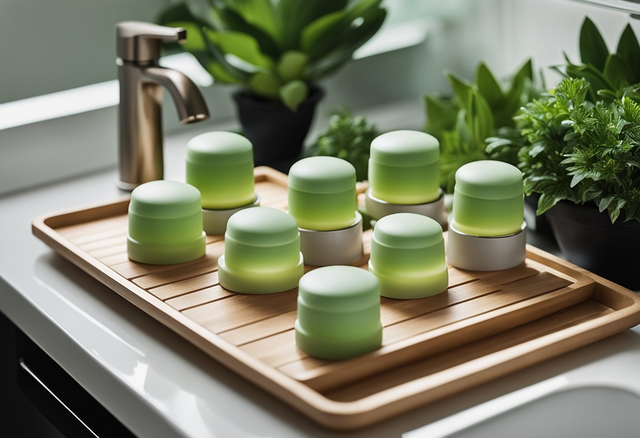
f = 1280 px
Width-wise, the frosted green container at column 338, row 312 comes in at 0.2ft.
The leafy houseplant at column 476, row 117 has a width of 0.5ft.
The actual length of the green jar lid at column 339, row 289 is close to 0.2ft.
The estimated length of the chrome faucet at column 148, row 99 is 0.5ft.
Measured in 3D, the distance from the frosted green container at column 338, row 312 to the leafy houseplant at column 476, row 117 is 1.2ft.
